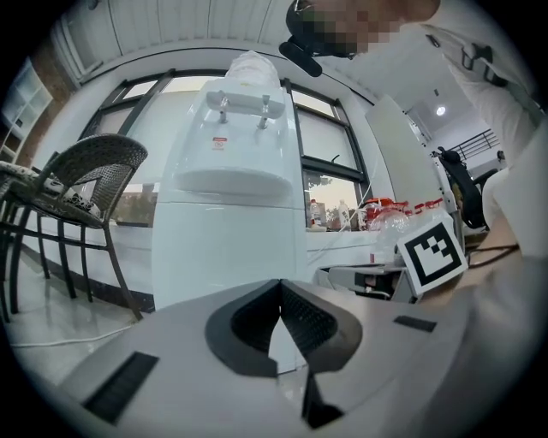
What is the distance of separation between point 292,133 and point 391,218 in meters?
0.569

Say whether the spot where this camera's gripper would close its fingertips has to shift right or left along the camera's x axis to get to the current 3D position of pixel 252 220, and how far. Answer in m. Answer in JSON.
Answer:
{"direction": "left", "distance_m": 0.053}

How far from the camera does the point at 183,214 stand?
196 mm

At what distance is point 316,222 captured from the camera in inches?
29.11

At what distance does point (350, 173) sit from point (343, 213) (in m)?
0.742

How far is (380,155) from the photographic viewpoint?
3.495ft

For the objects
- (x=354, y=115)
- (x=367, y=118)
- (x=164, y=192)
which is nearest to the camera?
(x=164, y=192)

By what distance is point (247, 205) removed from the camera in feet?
0.769

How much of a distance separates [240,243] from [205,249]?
0.060m

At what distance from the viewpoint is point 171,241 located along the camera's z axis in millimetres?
183

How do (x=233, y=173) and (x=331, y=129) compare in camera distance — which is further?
(x=331, y=129)

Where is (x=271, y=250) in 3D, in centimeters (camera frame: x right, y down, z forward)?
(-1.0, 6.1, 23.7)

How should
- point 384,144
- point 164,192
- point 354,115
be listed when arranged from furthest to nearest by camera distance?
point 354,115 > point 384,144 > point 164,192

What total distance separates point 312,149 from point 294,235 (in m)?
1.206

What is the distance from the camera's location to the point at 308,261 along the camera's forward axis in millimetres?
595

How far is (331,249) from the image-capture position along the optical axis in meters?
0.646

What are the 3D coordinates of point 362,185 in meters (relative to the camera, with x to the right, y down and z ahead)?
(0.983, -0.372, 1.290)

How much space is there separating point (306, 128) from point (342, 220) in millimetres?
1078

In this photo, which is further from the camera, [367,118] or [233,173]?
[367,118]

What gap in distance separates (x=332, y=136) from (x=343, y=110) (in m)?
0.731

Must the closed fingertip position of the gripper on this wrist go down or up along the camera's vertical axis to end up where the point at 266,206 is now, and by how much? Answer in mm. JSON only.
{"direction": "up", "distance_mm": 75}

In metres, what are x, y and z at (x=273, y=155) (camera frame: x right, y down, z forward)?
(-0.007, -0.156, 0.303)

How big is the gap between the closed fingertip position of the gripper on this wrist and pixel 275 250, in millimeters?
130

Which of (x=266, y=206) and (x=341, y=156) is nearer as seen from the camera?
(x=266, y=206)

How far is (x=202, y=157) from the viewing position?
24.9cm

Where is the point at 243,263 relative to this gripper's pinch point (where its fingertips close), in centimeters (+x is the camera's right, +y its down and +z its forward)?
(-6.6, 2.9, 10.8)

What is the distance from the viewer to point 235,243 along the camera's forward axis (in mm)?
218
